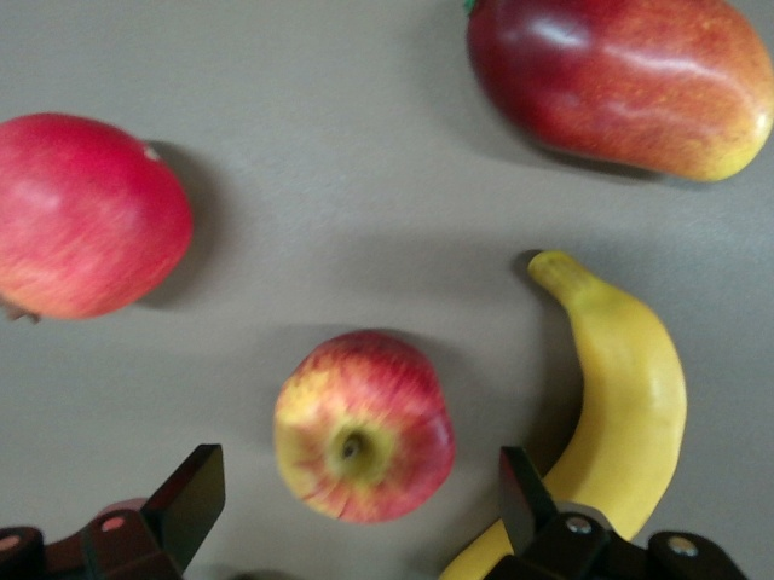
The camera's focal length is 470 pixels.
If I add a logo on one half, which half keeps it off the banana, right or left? Left.
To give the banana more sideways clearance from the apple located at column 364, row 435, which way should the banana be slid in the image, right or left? Right.
